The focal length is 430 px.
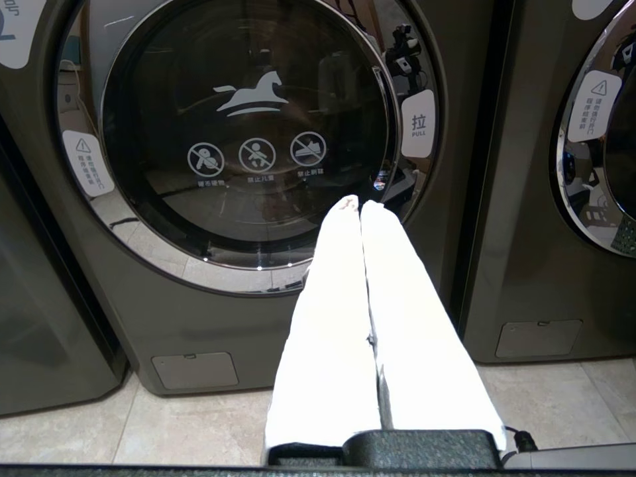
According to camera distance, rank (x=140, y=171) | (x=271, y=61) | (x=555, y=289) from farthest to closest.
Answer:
(x=555, y=289) > (x=140, y=171) > (x=271, y=61)

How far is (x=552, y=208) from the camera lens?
71.4 cm

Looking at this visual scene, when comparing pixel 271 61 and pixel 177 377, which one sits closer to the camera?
pixel 271 61

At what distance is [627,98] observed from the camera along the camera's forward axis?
60.6cm

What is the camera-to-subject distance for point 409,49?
572 mm

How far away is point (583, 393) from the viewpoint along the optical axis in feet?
2.96

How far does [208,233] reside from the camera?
71.7 centimetres

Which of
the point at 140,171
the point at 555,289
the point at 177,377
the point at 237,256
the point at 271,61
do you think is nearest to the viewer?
the point at 271,61

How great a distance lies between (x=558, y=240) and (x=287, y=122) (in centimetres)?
50.8

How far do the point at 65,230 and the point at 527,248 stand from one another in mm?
777

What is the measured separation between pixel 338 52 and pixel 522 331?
671 millimetres

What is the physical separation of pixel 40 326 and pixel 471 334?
0.86m

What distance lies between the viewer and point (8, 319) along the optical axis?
80.2cm

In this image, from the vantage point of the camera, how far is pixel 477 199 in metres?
0.76

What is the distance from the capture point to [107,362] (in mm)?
931

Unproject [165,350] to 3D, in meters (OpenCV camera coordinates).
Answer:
(-0.300, 0.222, 0.862)

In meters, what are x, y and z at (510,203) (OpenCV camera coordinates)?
(0.320, -0.058, 0.722)

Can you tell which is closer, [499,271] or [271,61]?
[271,61]

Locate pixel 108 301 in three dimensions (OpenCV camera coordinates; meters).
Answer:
(-0.375, 0.114, 0.784)

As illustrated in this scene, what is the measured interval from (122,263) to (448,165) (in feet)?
1.81

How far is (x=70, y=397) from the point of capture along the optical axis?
0.94 m

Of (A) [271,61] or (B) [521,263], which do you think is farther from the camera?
(B) [521,263]

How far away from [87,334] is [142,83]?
1.794 feet
